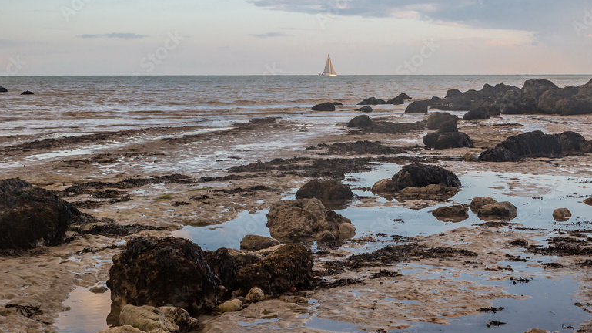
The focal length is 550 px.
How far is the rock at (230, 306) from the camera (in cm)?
698.4
